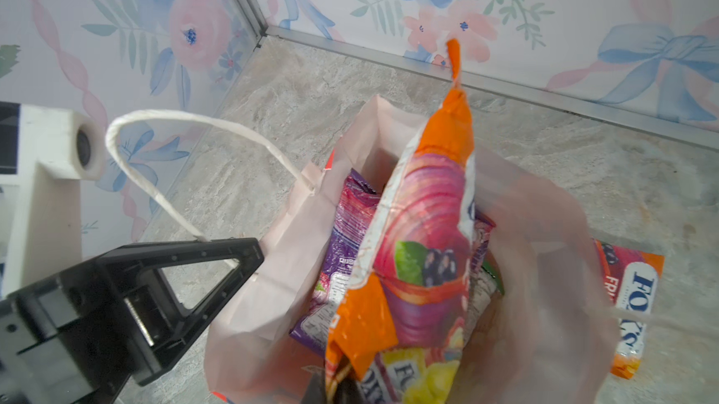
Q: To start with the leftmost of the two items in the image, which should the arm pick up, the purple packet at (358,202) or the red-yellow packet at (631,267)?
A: the purple packet
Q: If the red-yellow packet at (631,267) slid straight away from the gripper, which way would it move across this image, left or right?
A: right
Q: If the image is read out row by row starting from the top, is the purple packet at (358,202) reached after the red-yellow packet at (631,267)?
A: no
